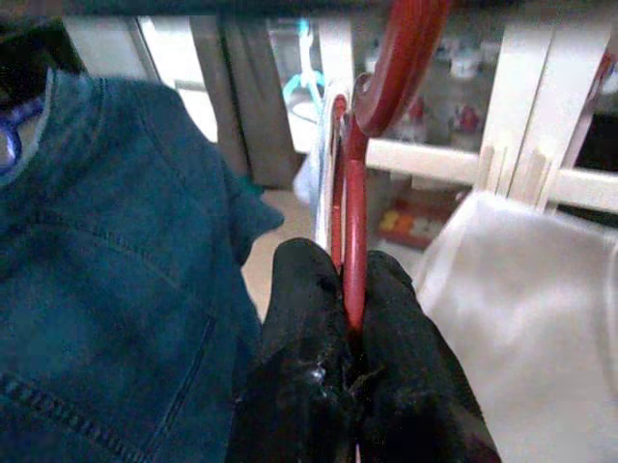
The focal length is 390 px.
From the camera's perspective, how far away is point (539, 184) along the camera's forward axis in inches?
25.53

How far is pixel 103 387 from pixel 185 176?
0.613 ft

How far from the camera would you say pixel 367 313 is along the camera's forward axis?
0.234ft

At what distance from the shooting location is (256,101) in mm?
1182

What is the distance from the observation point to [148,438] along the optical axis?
295 mm

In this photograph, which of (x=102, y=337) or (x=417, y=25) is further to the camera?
(x=102, y=337)

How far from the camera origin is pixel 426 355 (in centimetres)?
6.2

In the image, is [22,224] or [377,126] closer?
[377,126]

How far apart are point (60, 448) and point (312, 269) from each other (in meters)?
0.254

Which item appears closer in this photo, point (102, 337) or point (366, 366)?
point (366, 366)

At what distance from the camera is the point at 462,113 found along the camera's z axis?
0.695 metres

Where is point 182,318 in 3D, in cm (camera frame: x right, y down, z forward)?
(-11.1, 8.2, 34.2)

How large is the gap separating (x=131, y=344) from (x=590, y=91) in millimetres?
672

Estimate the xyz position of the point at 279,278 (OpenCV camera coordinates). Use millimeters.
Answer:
(-6, 10, 76)

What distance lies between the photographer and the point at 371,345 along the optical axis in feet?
0.214

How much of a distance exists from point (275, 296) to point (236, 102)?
48.54 inches

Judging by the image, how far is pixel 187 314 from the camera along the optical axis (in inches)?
13.68
